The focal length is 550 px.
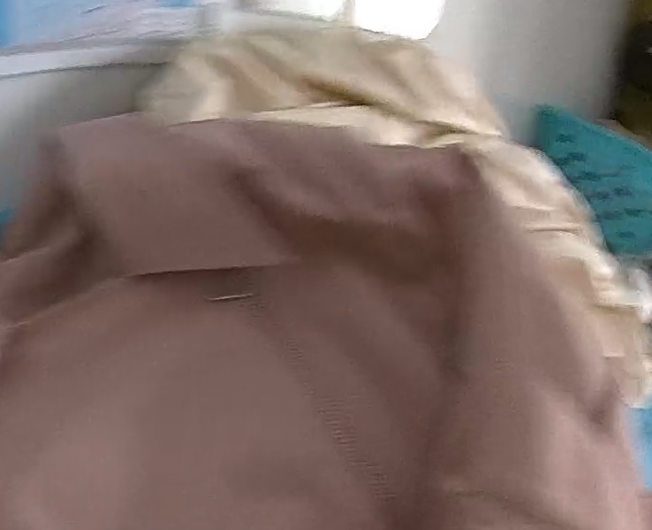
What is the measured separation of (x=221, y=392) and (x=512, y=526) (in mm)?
127

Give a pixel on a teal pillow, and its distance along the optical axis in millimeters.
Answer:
(610, 186), 750 millimeters

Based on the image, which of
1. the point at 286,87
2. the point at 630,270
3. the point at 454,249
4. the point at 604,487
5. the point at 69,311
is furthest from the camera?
the point at 630,270

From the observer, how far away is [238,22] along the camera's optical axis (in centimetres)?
38.3

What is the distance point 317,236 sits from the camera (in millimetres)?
262

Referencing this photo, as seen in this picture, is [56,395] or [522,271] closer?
[56,395]

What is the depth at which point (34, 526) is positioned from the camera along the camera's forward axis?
15.7 centimetres

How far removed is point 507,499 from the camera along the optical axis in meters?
0.178

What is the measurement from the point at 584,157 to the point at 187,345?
0.753 meters

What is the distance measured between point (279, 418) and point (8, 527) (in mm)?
116

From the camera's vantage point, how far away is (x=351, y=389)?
23.4cm

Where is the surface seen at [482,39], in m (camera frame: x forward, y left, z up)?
(0.615, -0.204, 0.284)

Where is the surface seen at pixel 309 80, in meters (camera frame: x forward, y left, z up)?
(0.358, 0.005, 0.126)

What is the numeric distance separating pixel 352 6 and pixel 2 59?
29.3 centimetres

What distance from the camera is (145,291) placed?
0.811ft

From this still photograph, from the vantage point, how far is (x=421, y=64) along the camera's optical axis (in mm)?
419

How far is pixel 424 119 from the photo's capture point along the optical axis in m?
0.394

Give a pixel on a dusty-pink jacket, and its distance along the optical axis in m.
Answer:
[222,433], 0.201 m

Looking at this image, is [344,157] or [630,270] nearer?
[344,157]
